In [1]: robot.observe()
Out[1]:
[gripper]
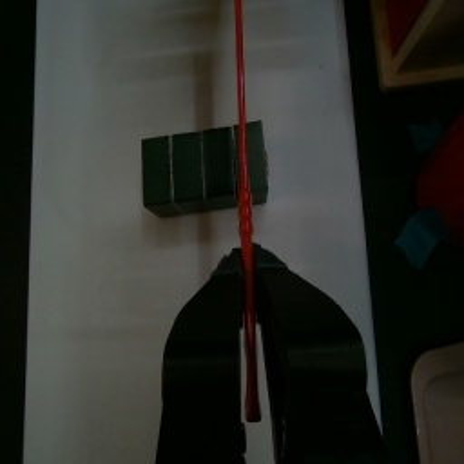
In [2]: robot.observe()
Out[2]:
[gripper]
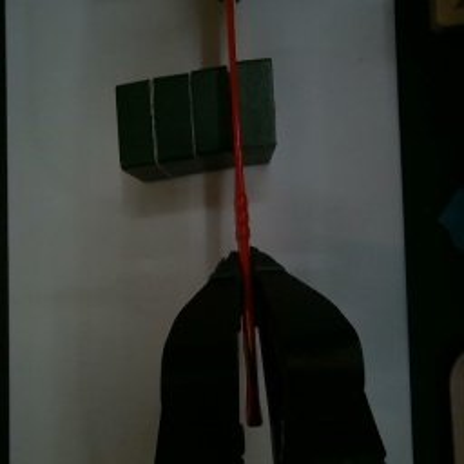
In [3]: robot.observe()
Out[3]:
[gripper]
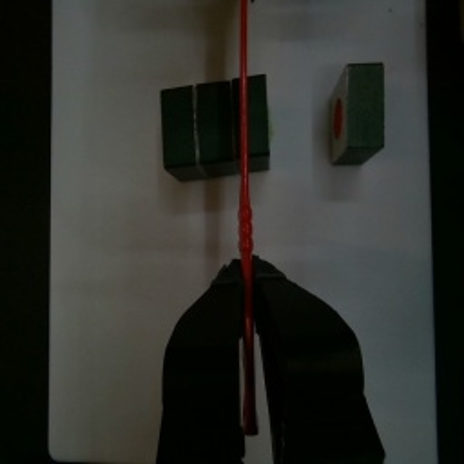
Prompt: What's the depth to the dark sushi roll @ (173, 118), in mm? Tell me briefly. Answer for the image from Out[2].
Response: It's about 159 mm away.

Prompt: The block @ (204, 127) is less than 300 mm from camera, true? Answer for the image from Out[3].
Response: Yes

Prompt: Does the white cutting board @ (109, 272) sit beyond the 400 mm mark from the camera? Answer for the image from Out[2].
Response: No

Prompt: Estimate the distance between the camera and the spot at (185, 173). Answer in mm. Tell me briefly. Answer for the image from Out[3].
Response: About 182 mm.

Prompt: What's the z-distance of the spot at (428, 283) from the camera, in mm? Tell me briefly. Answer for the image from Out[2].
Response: Depth: 183 mm.

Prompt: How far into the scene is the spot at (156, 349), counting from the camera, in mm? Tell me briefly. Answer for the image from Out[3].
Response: Roughly 204 mm.

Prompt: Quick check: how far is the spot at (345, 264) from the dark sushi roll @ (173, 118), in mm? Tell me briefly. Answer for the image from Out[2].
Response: Just about 128 mm.

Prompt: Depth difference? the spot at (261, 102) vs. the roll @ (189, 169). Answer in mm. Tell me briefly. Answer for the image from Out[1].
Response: 41 mm more distance.

